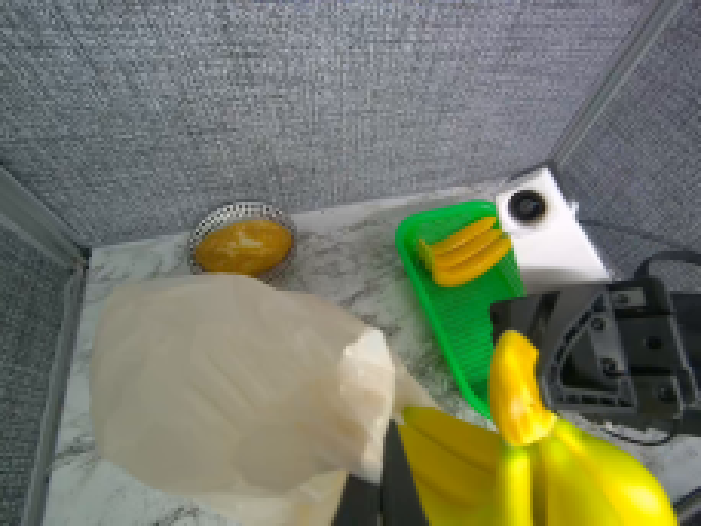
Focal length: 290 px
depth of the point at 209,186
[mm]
624
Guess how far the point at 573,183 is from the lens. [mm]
790
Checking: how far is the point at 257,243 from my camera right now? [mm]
567
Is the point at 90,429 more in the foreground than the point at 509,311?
No
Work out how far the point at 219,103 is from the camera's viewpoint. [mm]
515
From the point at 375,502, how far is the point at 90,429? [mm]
572
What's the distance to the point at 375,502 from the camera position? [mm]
62
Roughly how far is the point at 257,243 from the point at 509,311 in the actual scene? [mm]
476
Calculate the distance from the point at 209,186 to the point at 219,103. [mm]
165
